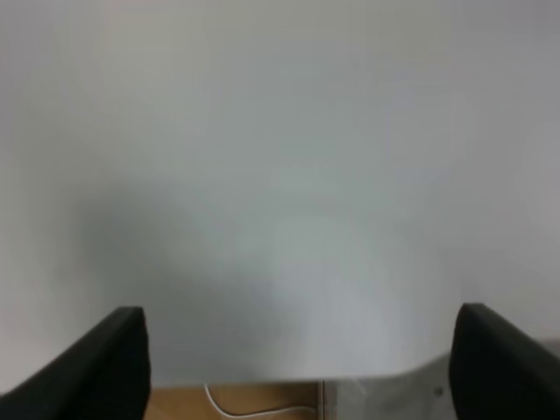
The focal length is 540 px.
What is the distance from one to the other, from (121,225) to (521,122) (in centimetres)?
22.8

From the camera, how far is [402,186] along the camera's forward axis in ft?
0.993

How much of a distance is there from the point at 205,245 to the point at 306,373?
0.344ft

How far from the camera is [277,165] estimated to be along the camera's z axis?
298mm

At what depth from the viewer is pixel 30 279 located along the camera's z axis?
1.049 feet

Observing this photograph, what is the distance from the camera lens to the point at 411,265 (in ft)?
1.040

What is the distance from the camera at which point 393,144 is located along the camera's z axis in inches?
11.61

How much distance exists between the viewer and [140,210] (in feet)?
1.004

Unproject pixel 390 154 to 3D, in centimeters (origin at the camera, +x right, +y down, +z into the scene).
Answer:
(6.1, -3.0, 29.7)

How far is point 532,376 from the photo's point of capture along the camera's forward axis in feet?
0.290

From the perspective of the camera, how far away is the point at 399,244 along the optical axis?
313mm

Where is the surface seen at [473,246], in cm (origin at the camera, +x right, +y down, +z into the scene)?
(11.2, 2.1, 31.3)

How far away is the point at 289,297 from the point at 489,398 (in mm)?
224

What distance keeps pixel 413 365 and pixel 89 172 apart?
224 mm

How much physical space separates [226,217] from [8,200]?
0.120 meters

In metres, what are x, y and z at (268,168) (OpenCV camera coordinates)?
(-0.006, -0.023, 0.299)

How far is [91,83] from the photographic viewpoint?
0.276 m

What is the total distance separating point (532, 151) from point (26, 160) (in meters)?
0.274
